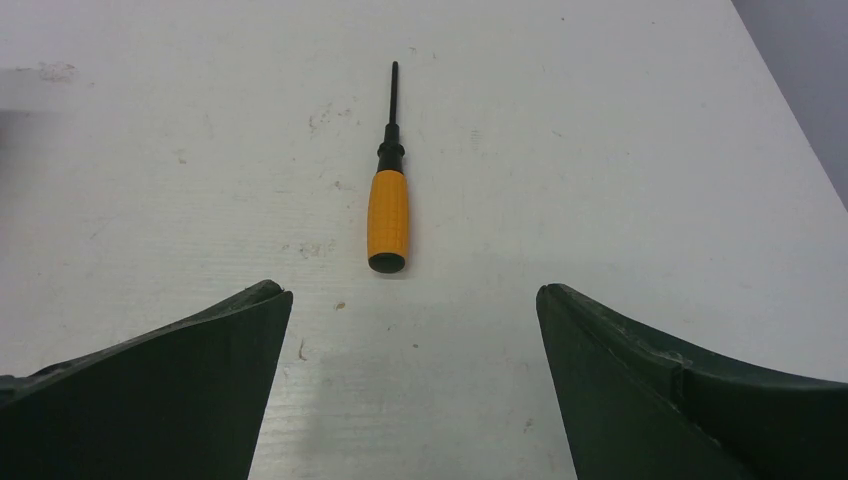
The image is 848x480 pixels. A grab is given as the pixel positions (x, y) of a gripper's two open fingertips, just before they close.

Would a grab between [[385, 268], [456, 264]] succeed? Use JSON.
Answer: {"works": false, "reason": "finger_hits_object"}

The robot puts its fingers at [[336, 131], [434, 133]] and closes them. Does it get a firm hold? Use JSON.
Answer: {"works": false, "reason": "off_balance"}

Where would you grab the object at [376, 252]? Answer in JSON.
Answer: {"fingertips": [[351, 193], [425, 195]]}

